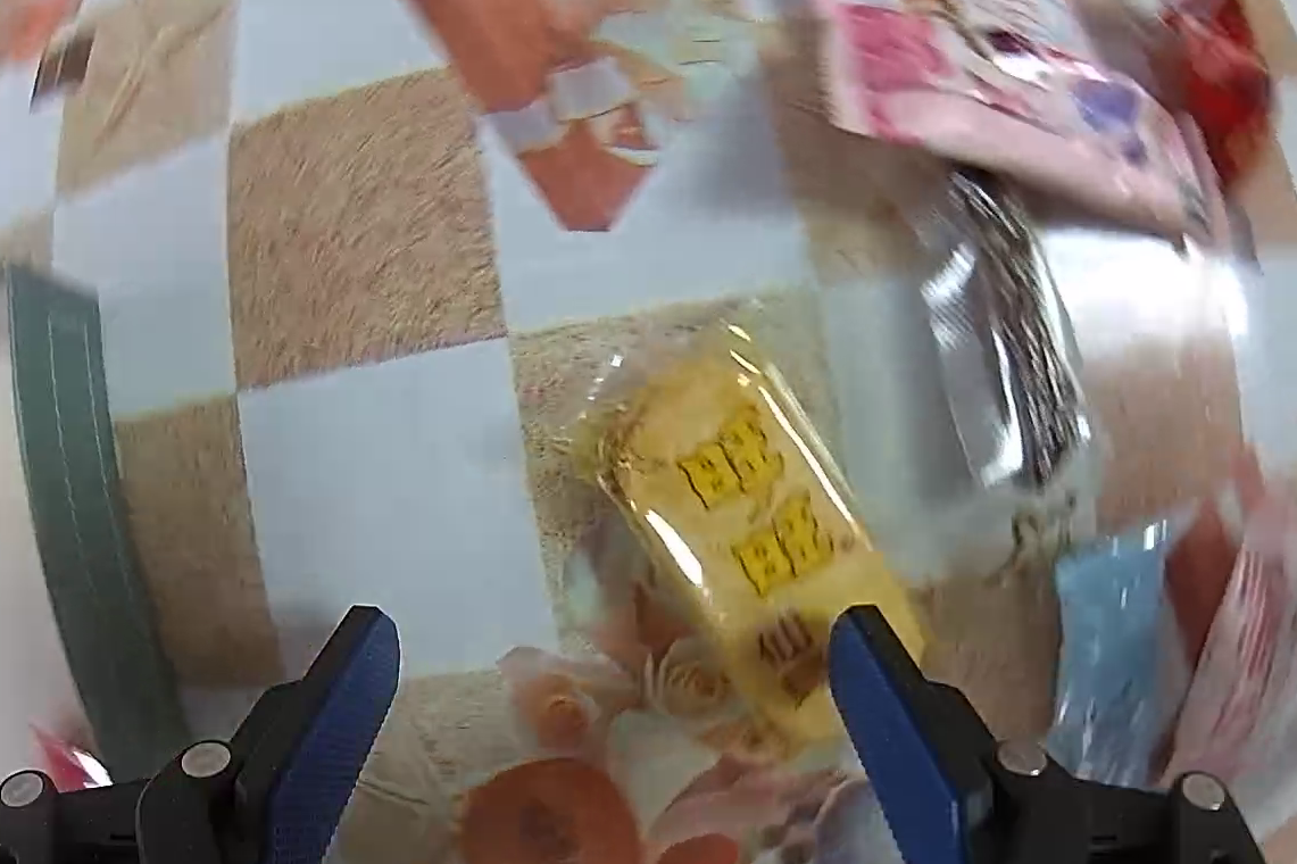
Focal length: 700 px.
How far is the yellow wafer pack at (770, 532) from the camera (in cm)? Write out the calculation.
True size ≈ 3.4 cm
Opposite edges: (674, 594), (846, 485)
Size in pixels = √((846 - 674)² + (594 - 485)²) = 204 px
Depth = focal length × true size / size in pixels = 700 × 3.4 / 204 = 11.7 cm
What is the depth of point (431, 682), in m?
0.128
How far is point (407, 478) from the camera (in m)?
0.128
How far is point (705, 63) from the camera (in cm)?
12.8
